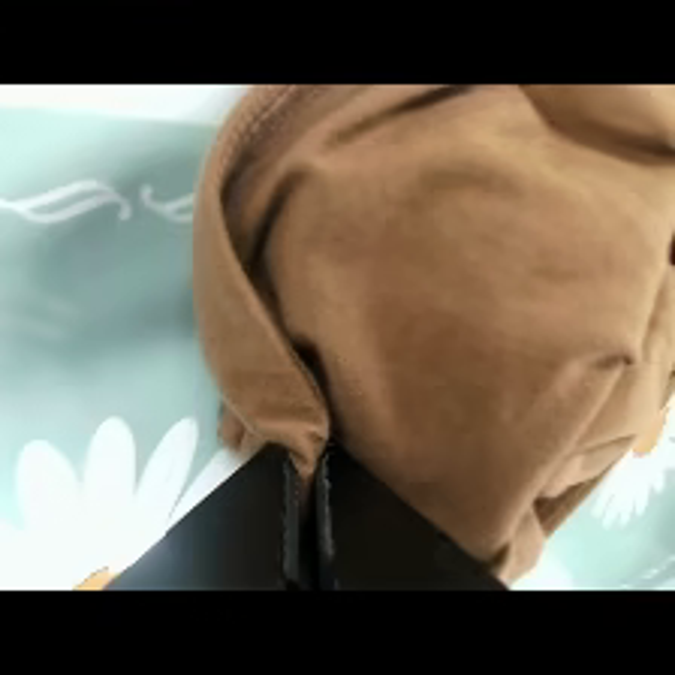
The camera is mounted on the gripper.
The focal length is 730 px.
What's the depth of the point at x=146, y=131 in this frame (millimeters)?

170 mm.

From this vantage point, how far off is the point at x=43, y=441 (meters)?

0.175 m.

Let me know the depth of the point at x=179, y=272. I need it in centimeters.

18.7 cm.

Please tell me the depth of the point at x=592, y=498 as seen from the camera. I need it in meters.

0.378 m.

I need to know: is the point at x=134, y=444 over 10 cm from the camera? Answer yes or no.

Yes.

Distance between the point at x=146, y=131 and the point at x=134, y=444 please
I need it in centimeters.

8.0 cm.

